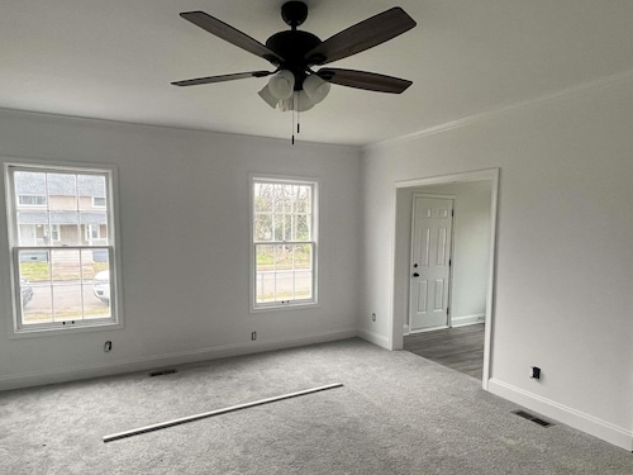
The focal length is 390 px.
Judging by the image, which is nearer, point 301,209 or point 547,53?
point 547,53

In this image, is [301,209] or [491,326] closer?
[491,326]

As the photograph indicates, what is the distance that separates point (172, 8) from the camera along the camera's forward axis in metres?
1.89

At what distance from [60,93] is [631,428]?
4913 millimetres

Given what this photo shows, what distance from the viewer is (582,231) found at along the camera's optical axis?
10.2 feet

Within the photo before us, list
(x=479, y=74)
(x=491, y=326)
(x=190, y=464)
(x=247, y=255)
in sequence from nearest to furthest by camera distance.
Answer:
(x=190, y=464) → (x=479, y=74) → (x=491, y=326) → (x=247, y=255)

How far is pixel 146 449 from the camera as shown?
2537 mm

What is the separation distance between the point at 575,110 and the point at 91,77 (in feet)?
11.8

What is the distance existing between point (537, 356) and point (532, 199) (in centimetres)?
134

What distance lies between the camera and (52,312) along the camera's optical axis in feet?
12.0

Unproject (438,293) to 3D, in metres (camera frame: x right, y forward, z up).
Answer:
(1.85, 6.03, -0.87)

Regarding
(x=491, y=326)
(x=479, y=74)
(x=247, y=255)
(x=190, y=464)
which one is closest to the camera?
(x=190, y=464)

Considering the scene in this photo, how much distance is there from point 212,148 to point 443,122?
98.2 inches

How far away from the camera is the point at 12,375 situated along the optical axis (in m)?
3.41

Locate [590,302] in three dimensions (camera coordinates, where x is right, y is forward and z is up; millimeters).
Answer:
(2056, 3056, -498)

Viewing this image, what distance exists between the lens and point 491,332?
375 cm

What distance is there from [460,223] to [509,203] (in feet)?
8.68

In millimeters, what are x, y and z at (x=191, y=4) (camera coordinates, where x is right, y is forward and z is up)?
(-600, 1870, 1105)

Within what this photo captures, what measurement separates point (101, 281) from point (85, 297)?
219mm

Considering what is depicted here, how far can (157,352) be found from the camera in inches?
162

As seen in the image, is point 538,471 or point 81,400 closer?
point 538,471

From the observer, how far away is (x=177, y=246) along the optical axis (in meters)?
4.19

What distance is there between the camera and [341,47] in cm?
173
